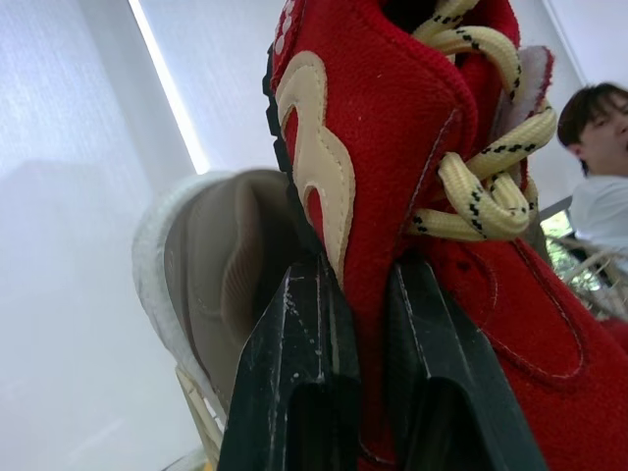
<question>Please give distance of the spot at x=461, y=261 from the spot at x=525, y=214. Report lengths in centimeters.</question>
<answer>1.9</answer>
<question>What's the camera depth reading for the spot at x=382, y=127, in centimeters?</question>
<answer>6.8</answer>
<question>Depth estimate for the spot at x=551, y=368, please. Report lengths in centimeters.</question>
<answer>8.1</answer>
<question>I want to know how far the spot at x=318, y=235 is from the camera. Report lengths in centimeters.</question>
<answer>8.2</answer>
